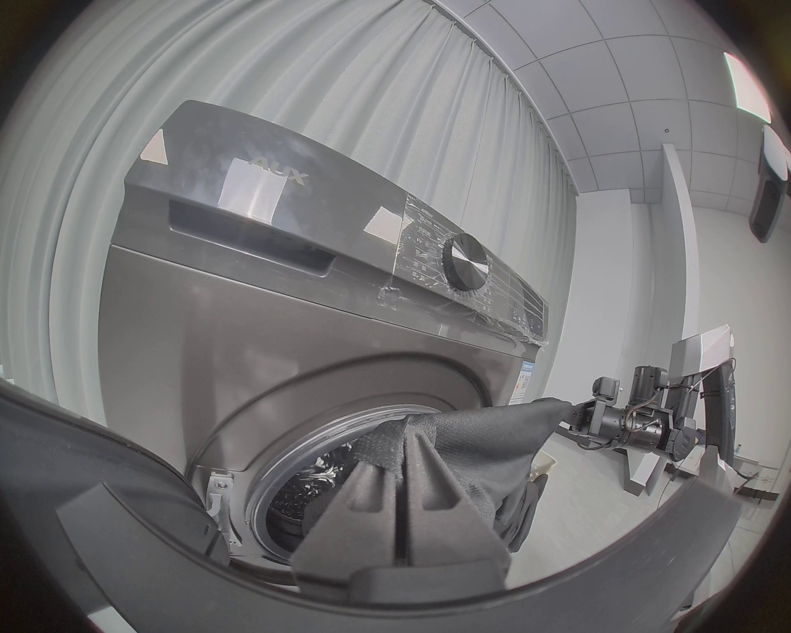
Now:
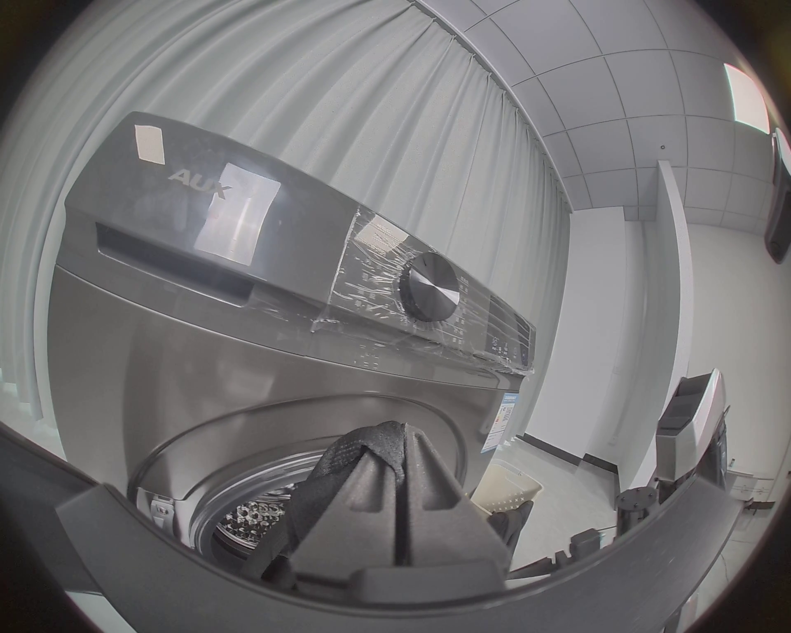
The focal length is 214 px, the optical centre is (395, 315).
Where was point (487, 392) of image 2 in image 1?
[508, 357]
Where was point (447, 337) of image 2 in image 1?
[479, 305]
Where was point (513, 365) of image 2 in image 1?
[530, 335]
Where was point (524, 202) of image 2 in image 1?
[531, 184]
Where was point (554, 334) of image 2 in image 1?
[562, 315]
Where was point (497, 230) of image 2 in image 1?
[505, 212]
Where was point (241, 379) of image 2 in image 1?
[317, 341]
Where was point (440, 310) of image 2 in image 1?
[475, 281]
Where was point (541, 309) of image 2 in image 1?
[551, 288]
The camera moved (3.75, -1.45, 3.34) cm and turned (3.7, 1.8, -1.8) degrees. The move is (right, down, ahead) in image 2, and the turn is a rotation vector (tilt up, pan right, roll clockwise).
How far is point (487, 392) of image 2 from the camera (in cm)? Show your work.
Same point in image 1: (508, 357)
Lens distortion: too large to triangulate
Depth by eye ≈ 27.6 cm
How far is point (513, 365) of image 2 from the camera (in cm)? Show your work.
Same point in image 1: (530, 335)
Lens distortion: too large to triangulate
Depth by eye ≈ 29.2 cm
